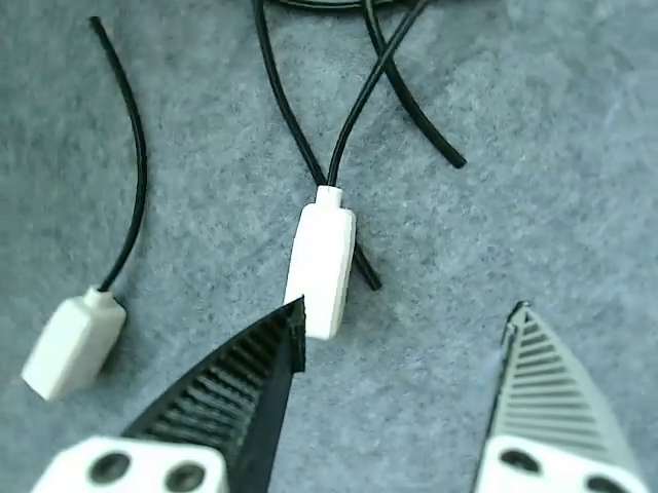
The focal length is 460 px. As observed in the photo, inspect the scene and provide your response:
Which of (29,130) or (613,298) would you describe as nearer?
(613,298)

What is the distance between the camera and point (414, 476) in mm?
209

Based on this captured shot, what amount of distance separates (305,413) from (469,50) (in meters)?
0.171

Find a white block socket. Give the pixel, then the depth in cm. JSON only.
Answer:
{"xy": [321, 269], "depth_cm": 16.8}

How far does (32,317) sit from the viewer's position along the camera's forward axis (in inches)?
10.09

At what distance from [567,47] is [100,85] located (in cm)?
20.1

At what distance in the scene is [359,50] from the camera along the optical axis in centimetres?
18.6

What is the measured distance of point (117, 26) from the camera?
8.32 inches

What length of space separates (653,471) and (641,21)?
0.168 metres

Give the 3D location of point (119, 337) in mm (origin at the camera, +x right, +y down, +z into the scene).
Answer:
(-110, 46, 243)

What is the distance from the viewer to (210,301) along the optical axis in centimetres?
22.4

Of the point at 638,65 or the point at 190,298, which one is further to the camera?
the point at 190,298

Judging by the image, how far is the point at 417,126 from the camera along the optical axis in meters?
0.185

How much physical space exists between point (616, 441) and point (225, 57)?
0.631 feet

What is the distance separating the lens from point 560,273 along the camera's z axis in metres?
0.179

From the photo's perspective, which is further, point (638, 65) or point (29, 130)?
point (29, 130)

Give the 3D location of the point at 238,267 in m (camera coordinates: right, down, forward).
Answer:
(-0.043, 0.009, 0.217)

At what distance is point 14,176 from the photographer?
244 millimetres
